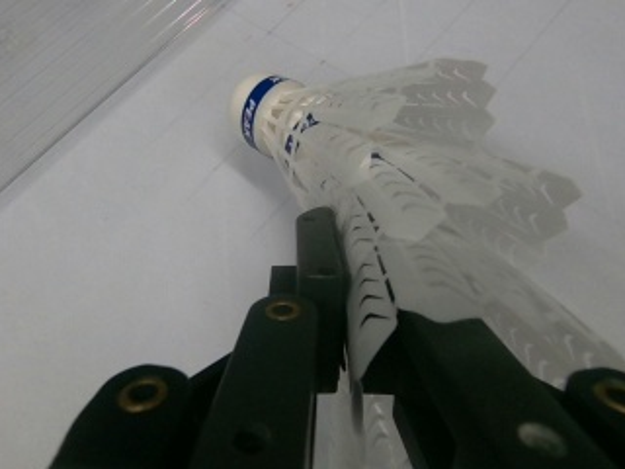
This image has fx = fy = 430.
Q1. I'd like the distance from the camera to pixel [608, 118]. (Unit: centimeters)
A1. 14.2cm.

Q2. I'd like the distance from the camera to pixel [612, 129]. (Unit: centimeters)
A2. 14.0cm.

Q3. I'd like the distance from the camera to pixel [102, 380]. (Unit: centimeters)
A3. 13.1cm.

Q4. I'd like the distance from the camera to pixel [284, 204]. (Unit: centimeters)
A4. 14.7cm.

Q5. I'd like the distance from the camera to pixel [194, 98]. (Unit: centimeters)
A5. 17.1cm.

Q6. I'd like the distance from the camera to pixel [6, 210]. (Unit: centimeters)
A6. 16.2cm.

